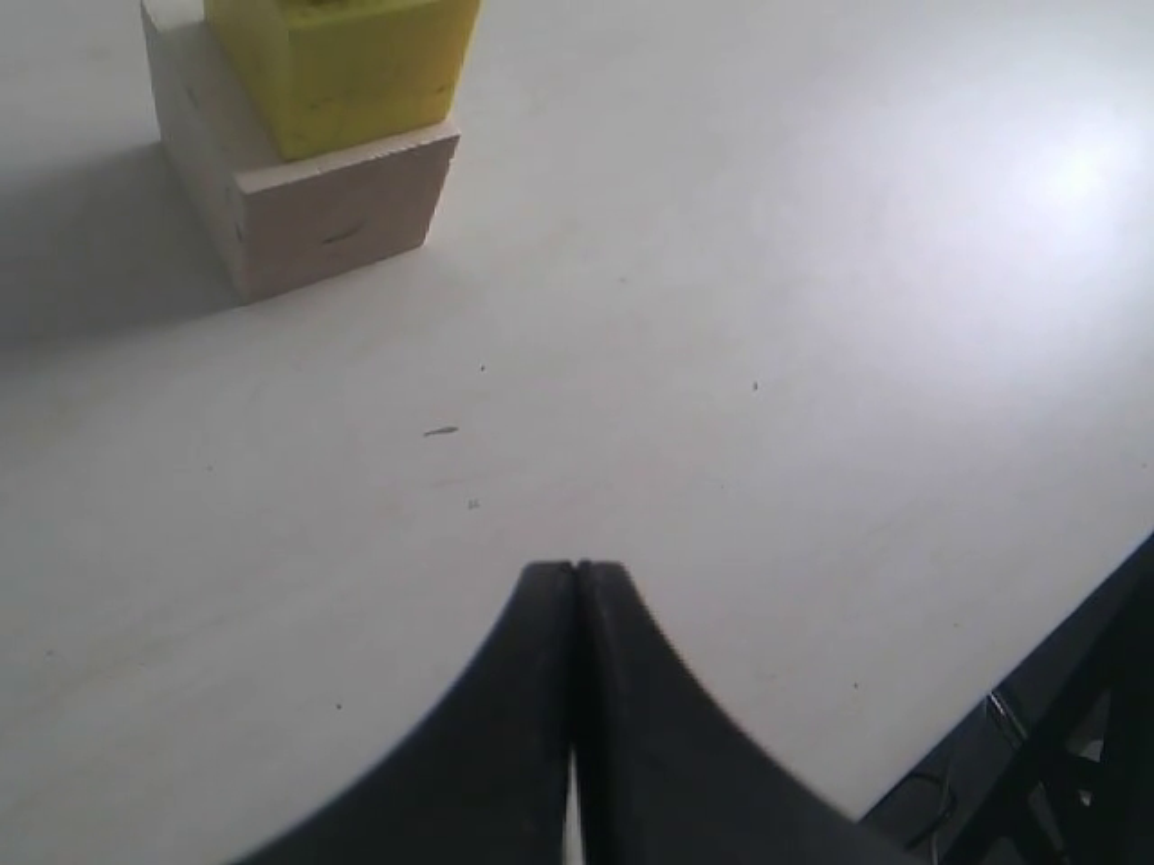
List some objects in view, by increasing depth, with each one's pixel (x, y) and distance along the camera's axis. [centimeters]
1. yellow block: [323, 76], 26.1 cm
2. wooden block: [278, 226], 31.0 cm

